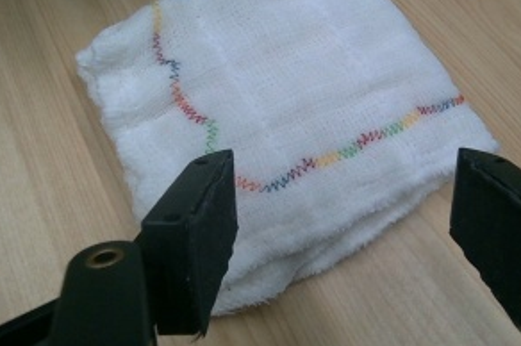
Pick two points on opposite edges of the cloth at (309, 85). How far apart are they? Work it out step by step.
Actual size ≈ 14.1 cm
Opposite edges: (134, 207), (405, 19)
Apparent size = sqrt((405 - 134)^2 + (207 - 19)^2) = 330 px
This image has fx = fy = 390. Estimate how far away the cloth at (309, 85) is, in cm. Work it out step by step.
Distance from the camera = focal length * actual size / apparent size = 390 * 14.1 / 330 = 16.7 cm
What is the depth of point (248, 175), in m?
0.142
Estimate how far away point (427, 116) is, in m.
0.166
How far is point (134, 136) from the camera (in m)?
0.143
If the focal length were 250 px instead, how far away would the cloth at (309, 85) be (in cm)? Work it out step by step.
Distance from the camera = focal length * actual size / apparent size = 250 * 14.1 / 330 = 10.7 cm
